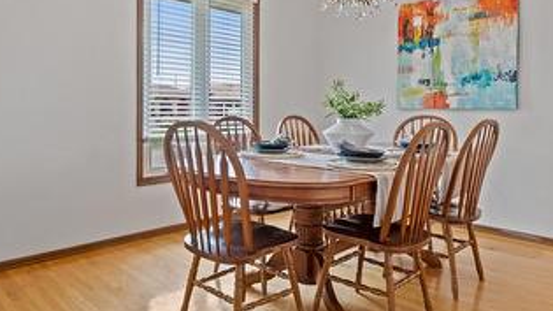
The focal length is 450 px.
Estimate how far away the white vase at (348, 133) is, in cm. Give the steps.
Opposite edges: (323, 134), (373, 131)
Physical span ≈ 29.0 cm
Span in pixels = √((373 - 323)² + (134 - 131)²) = 50 px
Depth = focal length × physical span / span in pixels = 450 × 29.0 / 50 = 261.0 cm
